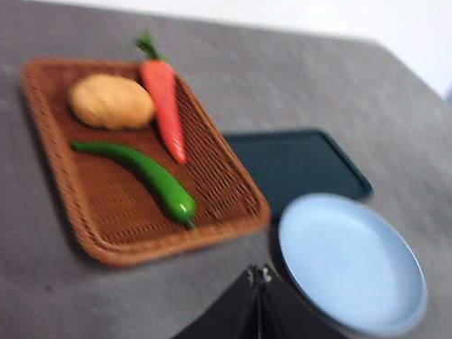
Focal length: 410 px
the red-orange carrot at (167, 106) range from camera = 51.1 centimeters
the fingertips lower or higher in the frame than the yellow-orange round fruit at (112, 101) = lower
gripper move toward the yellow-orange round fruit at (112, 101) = left by 16.7 centimeters, up by 0.8 centimeters, forward by 36.3 centimeters
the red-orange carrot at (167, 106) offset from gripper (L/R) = left by 11.4 centimeters
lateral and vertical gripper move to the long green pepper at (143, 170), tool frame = left by 12.6 centimeters, down by 6.1 centimeters
